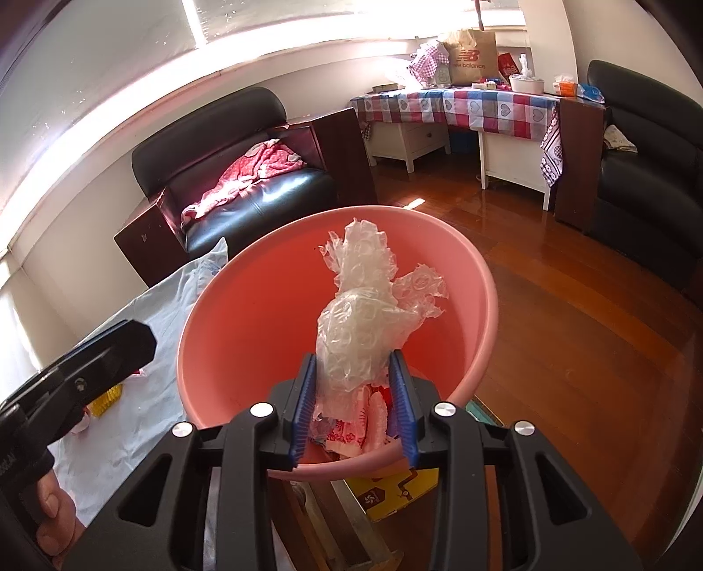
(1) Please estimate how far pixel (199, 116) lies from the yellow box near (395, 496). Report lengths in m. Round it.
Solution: About 1.53 m
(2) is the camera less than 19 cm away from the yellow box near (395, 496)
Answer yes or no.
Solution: No
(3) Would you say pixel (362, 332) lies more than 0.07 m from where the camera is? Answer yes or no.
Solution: Yes
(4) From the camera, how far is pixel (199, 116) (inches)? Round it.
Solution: About 38 in
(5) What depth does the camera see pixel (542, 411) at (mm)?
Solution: About 473 mm
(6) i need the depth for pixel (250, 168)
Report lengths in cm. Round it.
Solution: About 103 cm
